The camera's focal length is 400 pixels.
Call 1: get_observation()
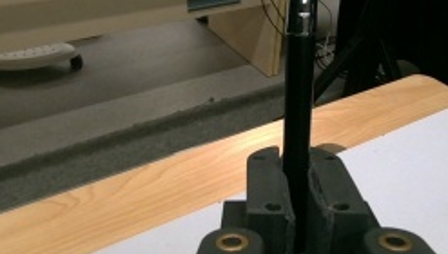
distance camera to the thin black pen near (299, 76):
9.0cm
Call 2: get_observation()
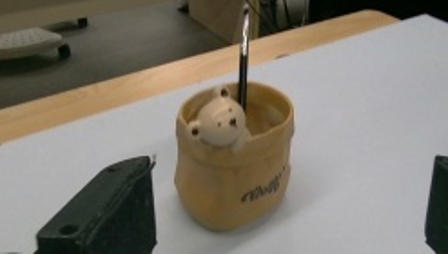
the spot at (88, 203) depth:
7.7cm
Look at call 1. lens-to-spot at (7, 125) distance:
146.6cm
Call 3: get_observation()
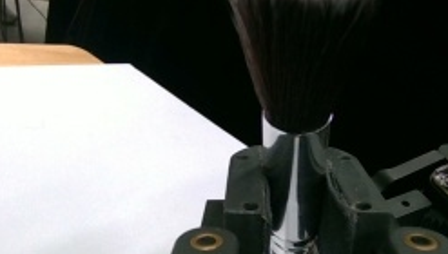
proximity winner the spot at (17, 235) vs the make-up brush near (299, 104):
the make-up brush near (299, 104)
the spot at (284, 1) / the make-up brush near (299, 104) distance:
2.0cm
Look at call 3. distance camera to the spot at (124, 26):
144.3cm
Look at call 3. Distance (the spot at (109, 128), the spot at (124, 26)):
110.2cm
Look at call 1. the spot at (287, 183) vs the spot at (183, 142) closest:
the spot at (287, 183)
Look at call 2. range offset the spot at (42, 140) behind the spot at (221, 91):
13.7cm
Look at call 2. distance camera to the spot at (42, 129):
41.1cm
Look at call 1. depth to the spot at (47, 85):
168.4cm
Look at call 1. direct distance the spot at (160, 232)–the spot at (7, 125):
136.1cm
